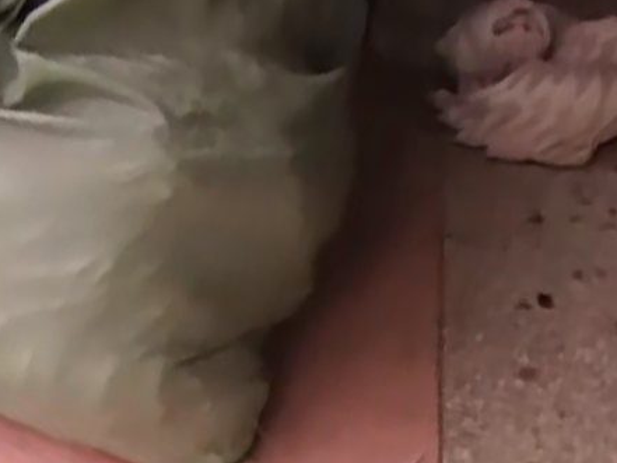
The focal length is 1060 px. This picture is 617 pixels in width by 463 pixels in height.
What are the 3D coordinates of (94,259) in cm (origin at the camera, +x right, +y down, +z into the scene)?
(-20.6, 2.6, 106.1)

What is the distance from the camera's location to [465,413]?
4.140 feet

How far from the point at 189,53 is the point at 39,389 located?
0.38 metres

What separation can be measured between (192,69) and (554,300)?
25.32 inches

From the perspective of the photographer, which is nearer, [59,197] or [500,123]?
[59,197]

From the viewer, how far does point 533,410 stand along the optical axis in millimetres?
1275

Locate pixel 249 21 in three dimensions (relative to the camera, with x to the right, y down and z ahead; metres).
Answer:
(-0.063, -0.229, 1.157)

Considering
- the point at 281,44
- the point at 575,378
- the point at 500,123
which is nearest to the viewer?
the point at 281,44

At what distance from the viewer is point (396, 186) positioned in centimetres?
134.0

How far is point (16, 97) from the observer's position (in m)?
1.13

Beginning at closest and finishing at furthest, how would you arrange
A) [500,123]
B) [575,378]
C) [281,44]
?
[281,44], [575,378], [500,123]

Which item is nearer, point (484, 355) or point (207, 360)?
point (207, 360)

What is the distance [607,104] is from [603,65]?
0.243ft

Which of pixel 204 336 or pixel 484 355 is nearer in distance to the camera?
pixel 204 336

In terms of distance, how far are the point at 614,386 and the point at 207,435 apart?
51.9cm

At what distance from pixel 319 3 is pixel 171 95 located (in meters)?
0.22

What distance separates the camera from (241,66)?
1114 millimetres

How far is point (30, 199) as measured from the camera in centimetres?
111.7

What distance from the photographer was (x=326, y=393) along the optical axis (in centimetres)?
123.3

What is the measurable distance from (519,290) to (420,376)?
25.4 cm

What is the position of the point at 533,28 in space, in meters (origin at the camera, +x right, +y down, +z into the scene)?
(0.395, -0.356, 1.813)

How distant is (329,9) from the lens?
1200 mm

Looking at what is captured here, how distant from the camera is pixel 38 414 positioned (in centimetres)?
113.4
